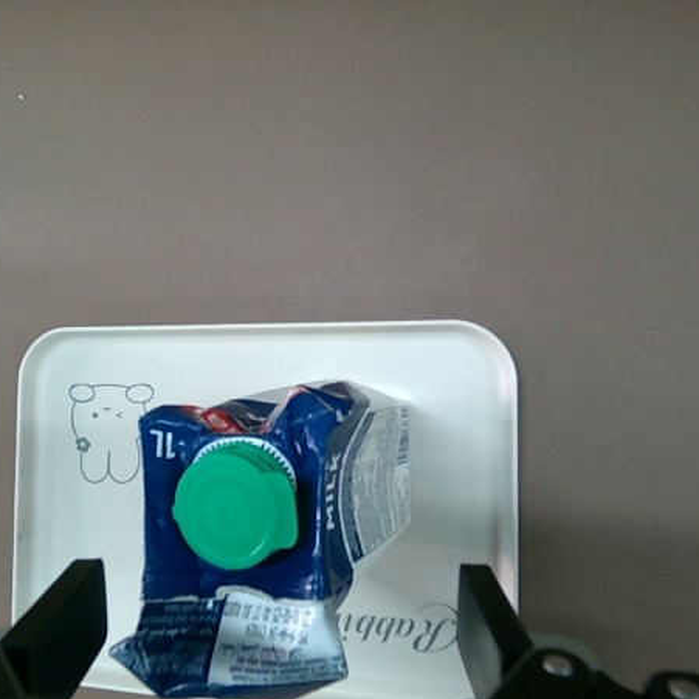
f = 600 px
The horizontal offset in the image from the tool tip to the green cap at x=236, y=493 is 1.3cm to the left.
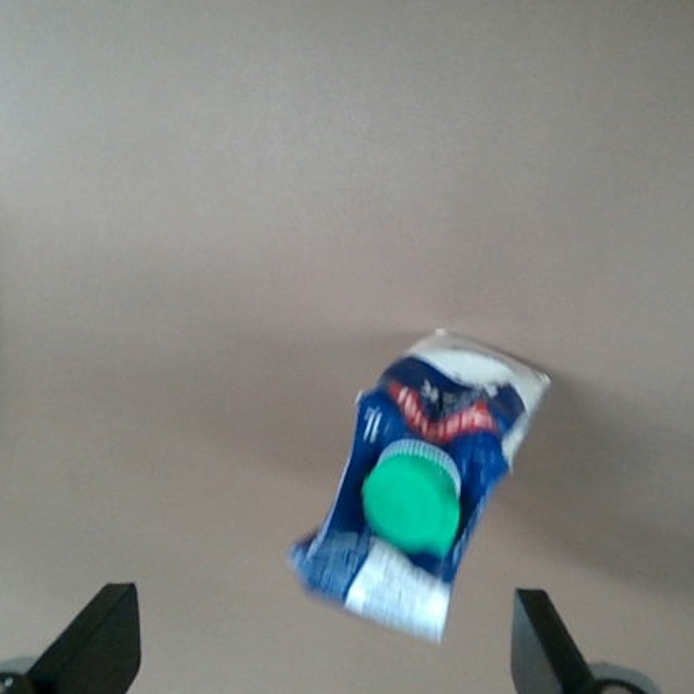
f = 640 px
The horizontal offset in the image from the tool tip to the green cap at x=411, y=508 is 2.5cm to the right.
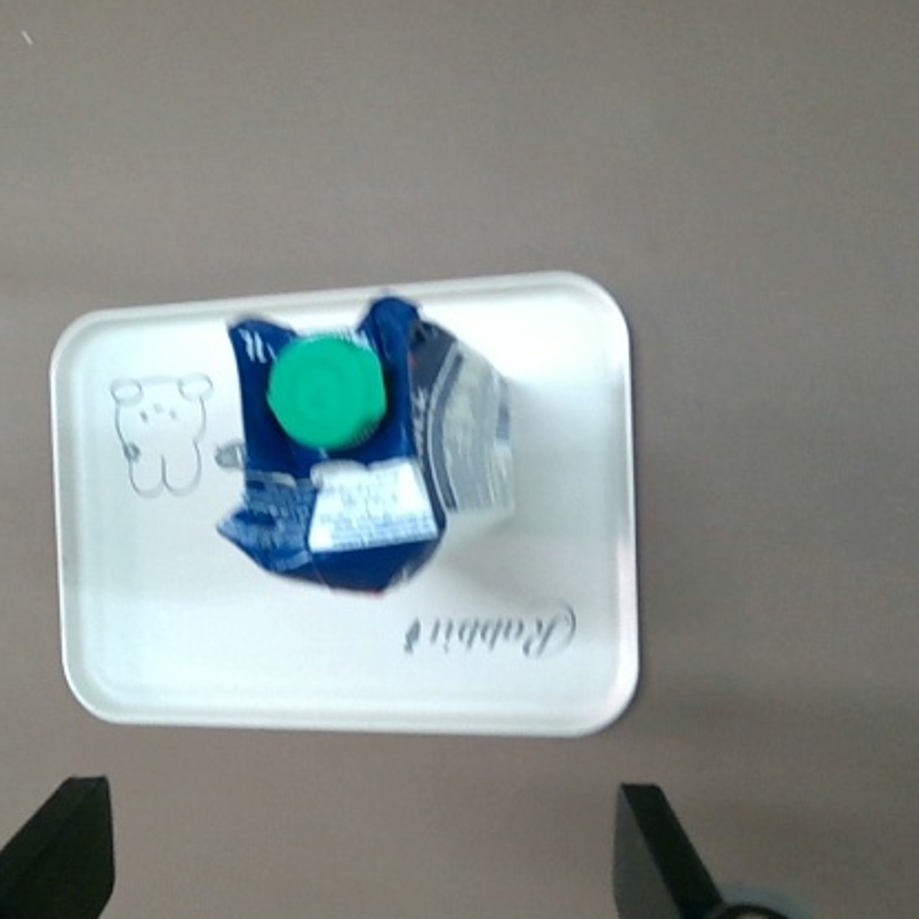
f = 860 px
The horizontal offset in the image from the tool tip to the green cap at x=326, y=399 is 1.7cm to the left.
